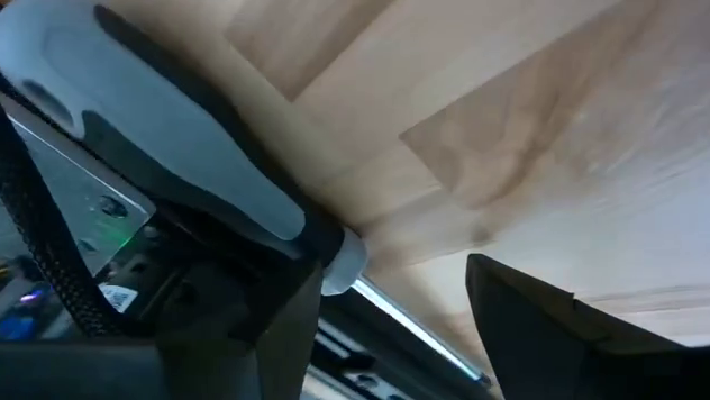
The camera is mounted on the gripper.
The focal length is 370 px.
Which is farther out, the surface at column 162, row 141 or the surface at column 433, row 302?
The surface at column 433, row 302.
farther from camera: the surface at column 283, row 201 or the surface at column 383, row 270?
The surface at column 383, row 270.
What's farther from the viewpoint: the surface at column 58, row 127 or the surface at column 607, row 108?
The surface at column 58, row 127.
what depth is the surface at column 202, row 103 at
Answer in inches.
Roughly 3.5 inches.
